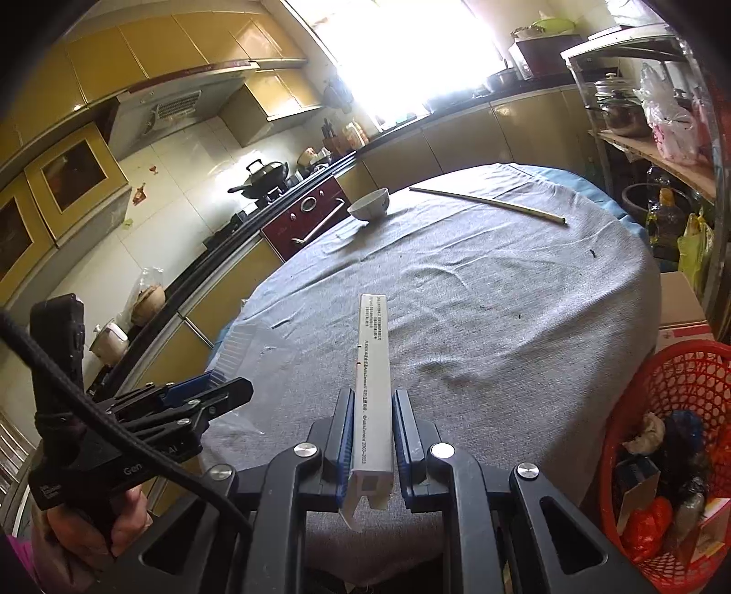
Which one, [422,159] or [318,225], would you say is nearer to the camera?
[318,225]

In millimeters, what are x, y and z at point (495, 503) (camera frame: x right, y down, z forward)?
(35, 50, 60)

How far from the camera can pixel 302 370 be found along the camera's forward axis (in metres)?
0.359

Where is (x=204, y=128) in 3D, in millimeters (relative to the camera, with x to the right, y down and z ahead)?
(-1034, -1212, 1214)

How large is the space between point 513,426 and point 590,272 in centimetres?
17.5

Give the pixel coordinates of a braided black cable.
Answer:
(114,434)

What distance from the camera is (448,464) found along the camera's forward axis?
6.9 cm

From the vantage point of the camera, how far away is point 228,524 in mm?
49

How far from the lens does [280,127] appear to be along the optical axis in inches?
61.72

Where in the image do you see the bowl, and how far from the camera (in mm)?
(369, 204), 625 mm

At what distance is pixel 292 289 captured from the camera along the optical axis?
0.621 metres

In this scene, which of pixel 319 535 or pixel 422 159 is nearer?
pixel 319 535

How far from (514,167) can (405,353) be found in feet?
1.748

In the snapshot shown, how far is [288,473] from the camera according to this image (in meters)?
0.066

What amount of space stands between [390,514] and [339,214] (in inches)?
50.83

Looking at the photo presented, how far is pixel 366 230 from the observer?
658 millimetres

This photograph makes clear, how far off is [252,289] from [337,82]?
6.087 feet

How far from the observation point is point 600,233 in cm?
22.5

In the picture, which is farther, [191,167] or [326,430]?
[191,167]
